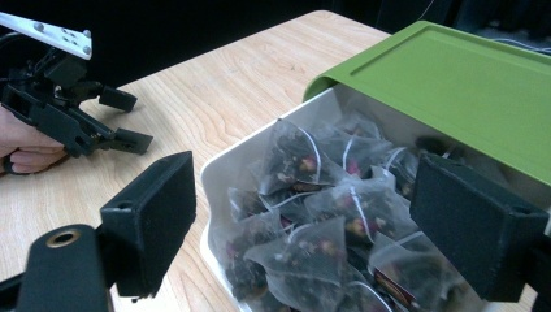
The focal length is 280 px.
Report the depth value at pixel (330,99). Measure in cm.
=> 19.8 cm
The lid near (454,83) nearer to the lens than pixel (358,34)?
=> yes
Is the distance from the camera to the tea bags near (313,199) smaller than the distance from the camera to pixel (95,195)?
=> yes
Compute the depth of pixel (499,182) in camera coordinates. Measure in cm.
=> 14.3 cm
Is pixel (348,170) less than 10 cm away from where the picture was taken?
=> no
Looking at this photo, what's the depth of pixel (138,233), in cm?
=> 6.2 cm
